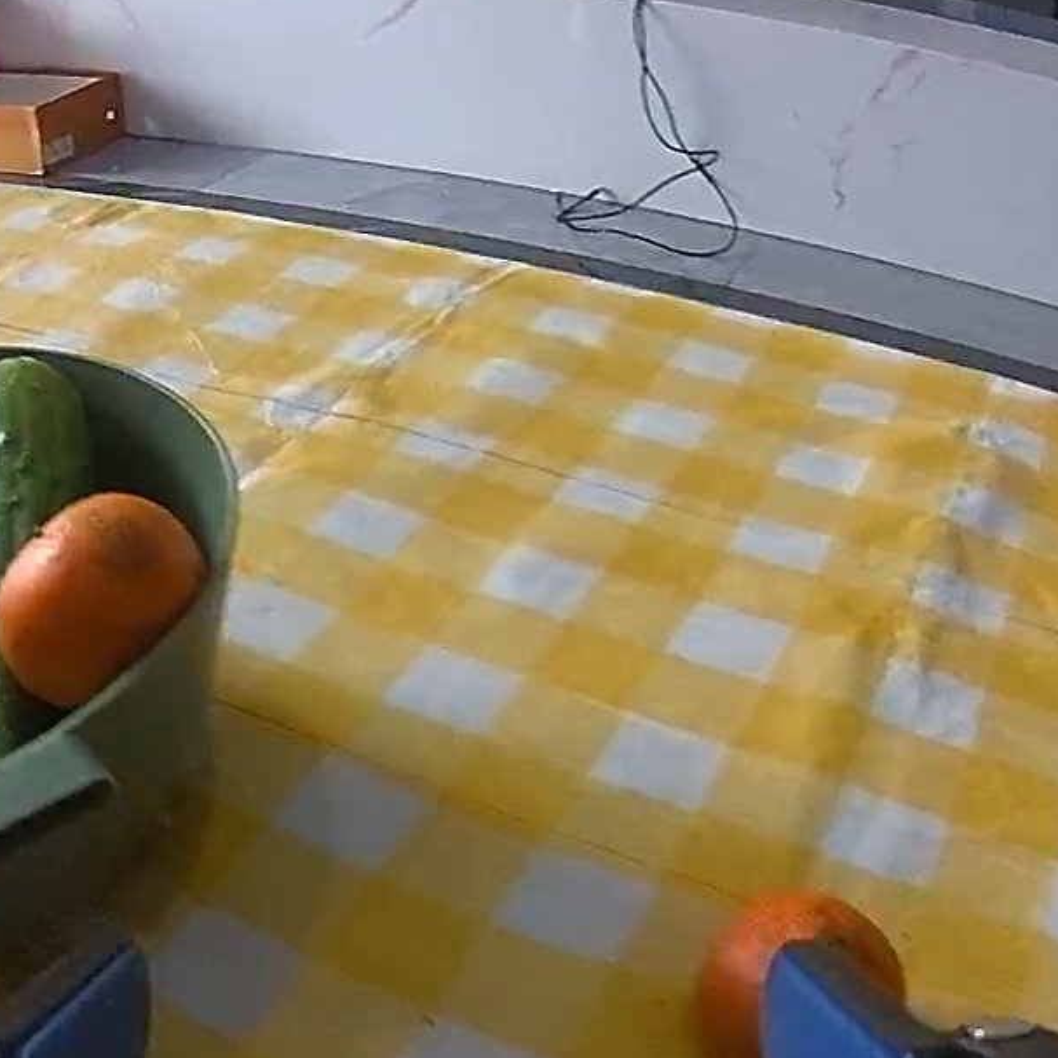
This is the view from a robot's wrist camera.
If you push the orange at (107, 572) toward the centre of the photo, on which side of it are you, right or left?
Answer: left
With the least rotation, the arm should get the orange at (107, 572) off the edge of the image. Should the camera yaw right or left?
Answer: right
